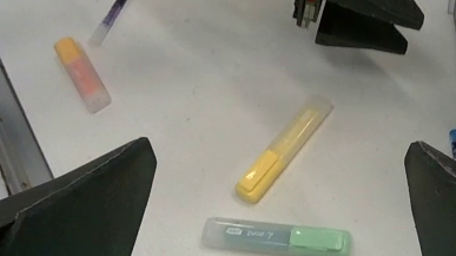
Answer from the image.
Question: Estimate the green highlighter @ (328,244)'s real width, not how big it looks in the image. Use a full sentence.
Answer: The green highlighter @ (328,244) is approximately 0.9 inches in width.

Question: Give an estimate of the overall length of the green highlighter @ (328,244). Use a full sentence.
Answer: The longest visible dimension of the green highlighter @ (328,244) is 4.7 inches.

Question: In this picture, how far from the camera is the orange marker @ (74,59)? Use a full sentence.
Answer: In camera coordinates, the orange marker @ (74,59) has a depth of 20.2 inches.

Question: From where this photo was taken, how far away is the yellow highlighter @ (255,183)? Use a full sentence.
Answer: As far as I can tell, the yellow highlighter @ (255,183) is 15.2 inches from the camera.

